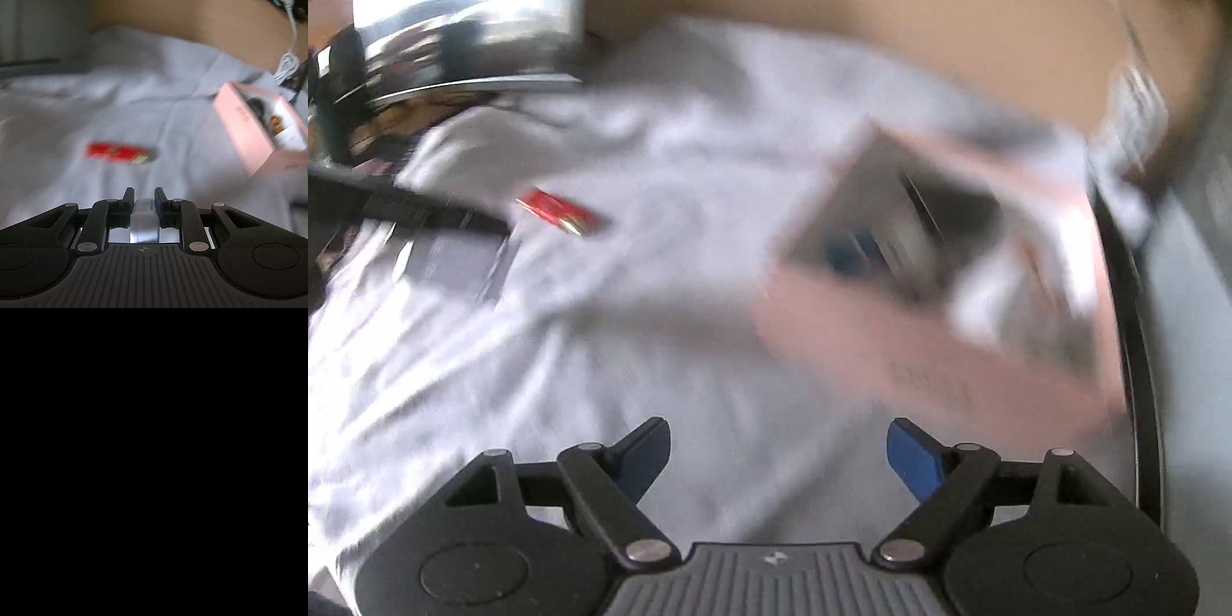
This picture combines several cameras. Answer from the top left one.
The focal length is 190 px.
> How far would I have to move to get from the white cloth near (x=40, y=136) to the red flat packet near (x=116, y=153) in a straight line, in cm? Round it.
approximately 11 centimetres
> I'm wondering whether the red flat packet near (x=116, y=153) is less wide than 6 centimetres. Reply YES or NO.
YES
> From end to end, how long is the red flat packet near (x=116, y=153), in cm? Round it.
approximately 9 centimetres
